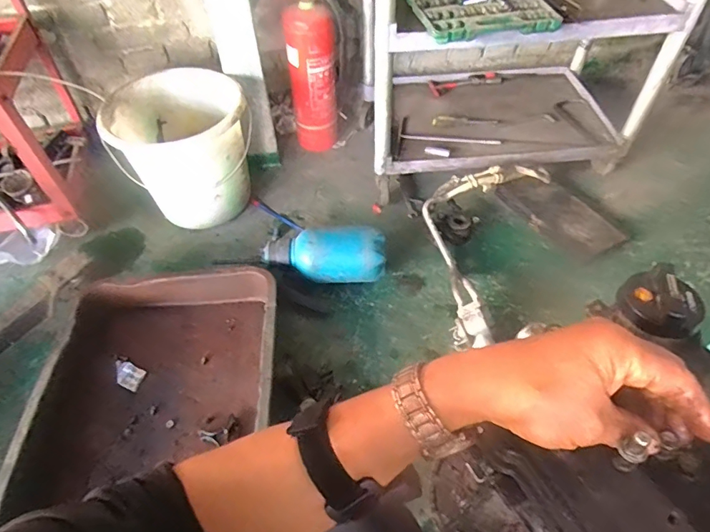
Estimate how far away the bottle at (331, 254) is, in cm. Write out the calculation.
Endpoints: (261, 254), (385, 254)
Actual size: about 28.9 cm
Apparent size = 385 - 261 = 124 px
Focal length: about 460 px
Distance = focal length * actual size / apparent size = 460 * 28.9 / 124 = 107.2 cm
